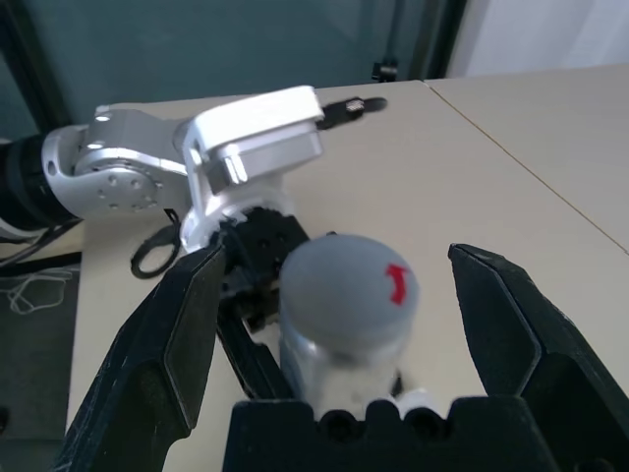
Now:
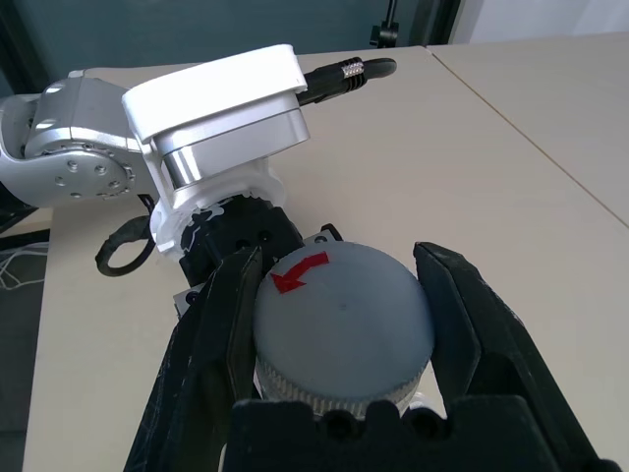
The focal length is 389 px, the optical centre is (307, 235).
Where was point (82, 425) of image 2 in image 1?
hidden
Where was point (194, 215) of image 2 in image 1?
[221, 223]
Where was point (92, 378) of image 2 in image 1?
hidden
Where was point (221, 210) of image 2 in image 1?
[245, 218]
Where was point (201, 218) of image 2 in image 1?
[228, 225]
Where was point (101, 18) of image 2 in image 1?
[120, 59]
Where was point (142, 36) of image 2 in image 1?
[158, 75]
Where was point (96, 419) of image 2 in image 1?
hidden
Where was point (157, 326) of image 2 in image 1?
hidden
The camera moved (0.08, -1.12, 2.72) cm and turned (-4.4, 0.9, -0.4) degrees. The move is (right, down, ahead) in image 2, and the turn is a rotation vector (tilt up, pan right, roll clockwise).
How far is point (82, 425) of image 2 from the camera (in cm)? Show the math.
In image 1: hidden, so can't triangulate
Depth ≈ 26.5 cm
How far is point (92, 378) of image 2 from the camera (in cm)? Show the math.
In image 1: hidden, so can't triangulate
Depth ≈ 28.7 cm
